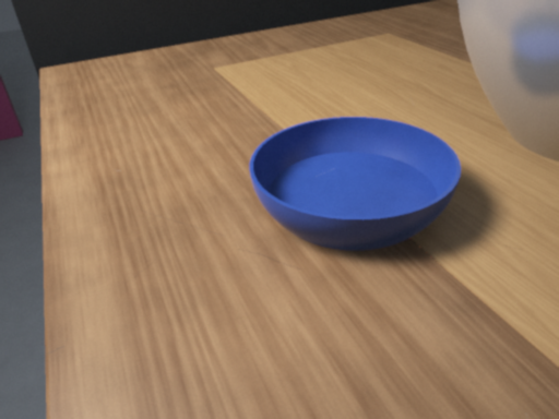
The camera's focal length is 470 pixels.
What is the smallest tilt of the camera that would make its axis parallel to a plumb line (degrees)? 55°
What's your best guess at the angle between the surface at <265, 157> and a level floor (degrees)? 77°
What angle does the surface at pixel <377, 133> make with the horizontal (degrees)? 75°
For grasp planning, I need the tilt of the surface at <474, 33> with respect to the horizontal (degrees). 74°
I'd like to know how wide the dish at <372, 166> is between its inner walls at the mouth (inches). 4.8 inches
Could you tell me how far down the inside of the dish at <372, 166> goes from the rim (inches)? 0.9 inches
